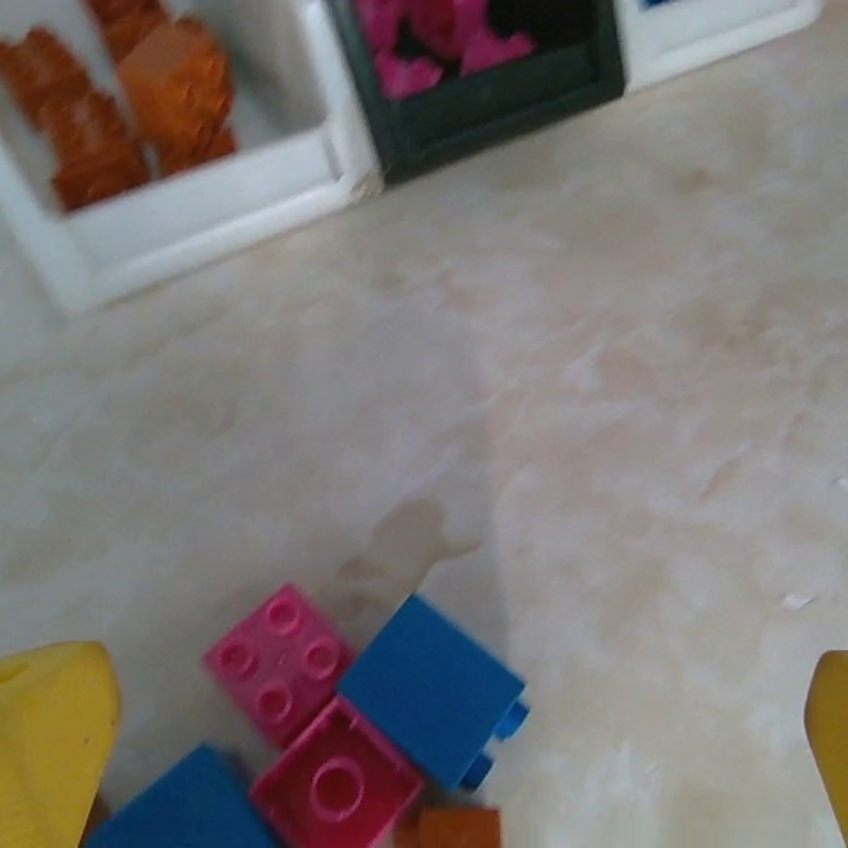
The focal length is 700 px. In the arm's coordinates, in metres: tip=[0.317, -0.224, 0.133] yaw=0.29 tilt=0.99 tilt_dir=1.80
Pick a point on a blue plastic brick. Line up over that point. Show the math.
Blue plastic brick: pixel (426, 684)
Where the gripper would land: (424, 749)
Gap right in the picture ≈ 0.000 m
Gap up in the picture ≈ 0.016 m
Picture right, in the arm's axes = (cos(yaw), sin(yaw)) = (cos(0.29), sin(0.29)) = (0.958, 0.286)
Picture up, in the arm's axes = (-sin(yaw), cos(yaw)) = (-0.286, 0.958)
Move = gap right × picture right + gap up × picture up = 0.000 × (0.958, 0.286) + 0.016 × (-0.286, 0.958) = (-0.005, 0.015) m
Target = tip + move = (0.317, -0.224) + (-0.005, 0.015) = (0.312, -0.209) m
Distance to move = √((-0.005)² + 0.015²) = 0.016 m
Lined up to begin with (within 0.02 m)? 0.016 < 0.02, so yes
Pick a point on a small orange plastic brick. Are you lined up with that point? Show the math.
Small orange plastic brick: pixel (481, 820)
Where the gripper would land: (424, 749)
Gap right in the picture ≈ 0.014 m
Gap up in the picture ≈ -0.015 m
Picture right, in the arm's axes = (cos(yaw), sin(yaw)) = (cos(0.29), sin(0.29)) = (0.958, 0.286)
Picture up, in the arm's axes = (-sin(yaw), cos(yaw)) = (-0.286, 0.958)
Move = gap right × picture right + gap up × picture up = 0.014 × (0.958, 0.286) + (-0.015) × (-0.286, 0.958) = (0.018, -0.010) m
Target = tip + move = (0.317, -0.224) + (0.018, -0.010) = (0.335, -0.234) m
Distance to move = √(0.018² + (-0.010)²) = 0.021 m
Lined up (within 0.02 m)? 0.021 ≥ 0.02, so no
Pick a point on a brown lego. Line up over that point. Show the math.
Brown lego: pixel (37, 69)
Where the gripper would land: (424, 749)
Gap right in the picture ≈ -0.170 m
Gap up in the picture ≈ 0.253 m
Picture right, in the arm's axes = (cos(yaw), sin(yaw)) = (cos(0.29), sin(0.29)) = (0.958, 0.286)
Picture up, in the arm's axes = (-sin(yaw), cos(yaw)) = (-0.286, 0.958)
Move = gap right × picture right + gap up × picture up = -0.170 × (0.958, 0.286) + 0.253 × (-0.286, 0.958) = (-0.235, 0.194) m
Target = tip + move = (0.317, -0.224) + (-0.235, 0.194) = (0.082, -0.030) m
Distance to move = √((-0.235)² + 0.194²) = 0.305 m
Lined up to begin with (within 0.02 m)? 0.305 ≥ 0.02, so no
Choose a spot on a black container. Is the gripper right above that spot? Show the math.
Black container: pixel (423, 131)
Where the gripper would land: (424, 749)
Gap right in the picture ≈ -0.009 m
Gap up in the picture ≈ 0.212 m
Picture right, in the arm's axes = (cos(yaw), sin(yaw)) = (cos(0.29), sin(0.29)) = (0.958, 0.286)
Picture up, in the arm's axes = (-sin(yaw), cos(yaw)) = (-0.286, 0.958)
Move = gap right × picture right + gap up × picture up = -0.009 × (0.958, 0.286) + 0.212 × (-0.286, 0.958) = (-0.069, 0.201) m
Target = tip + move = (0.317, -0.224) + (-0.069, 0.201) = (0.248, -0.023) m
Distance to move = √((-0.069)² + 0.201²) = 0.213 m
Lined up (within 0.02 m)? 0.213 ≥ 0.02, so no
